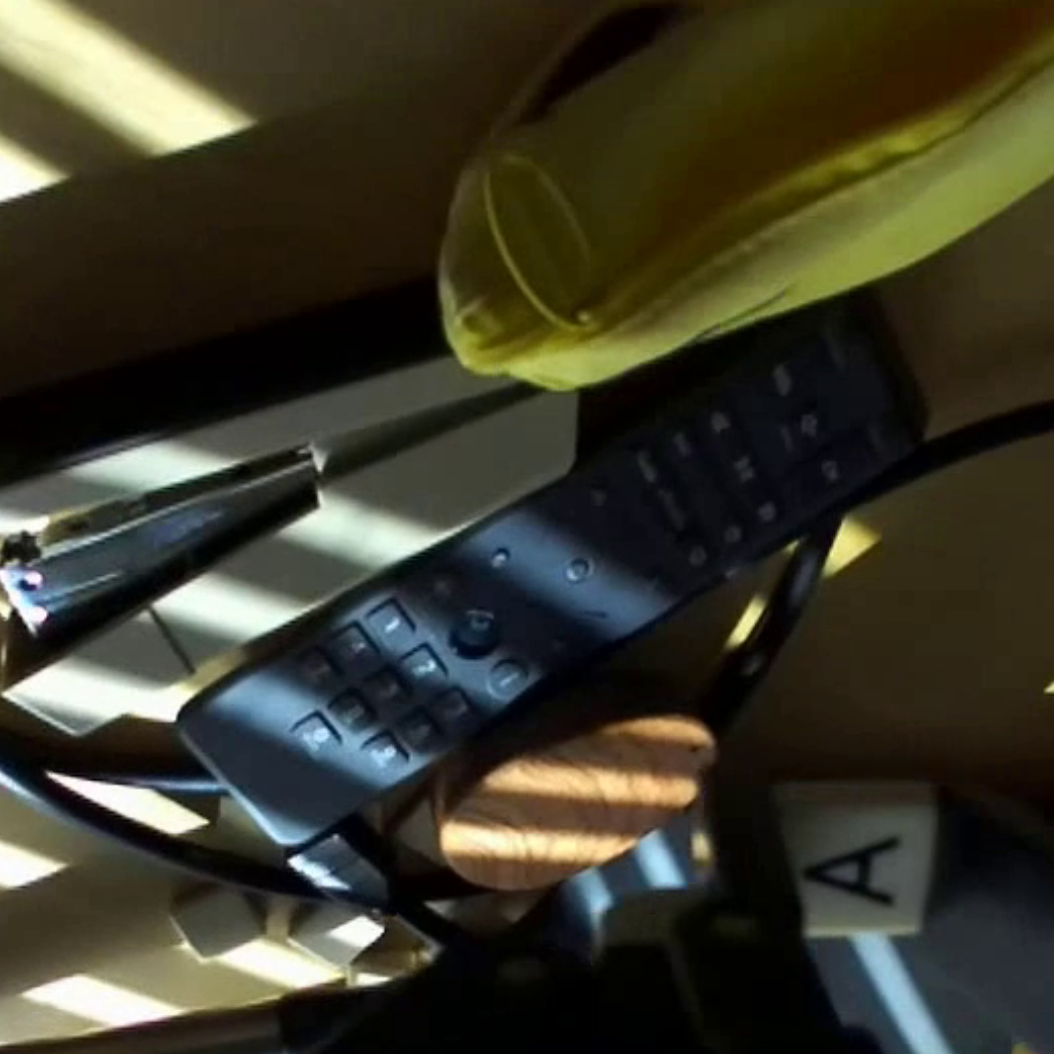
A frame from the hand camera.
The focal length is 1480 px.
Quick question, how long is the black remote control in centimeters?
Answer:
approx. 17.5 centimeters
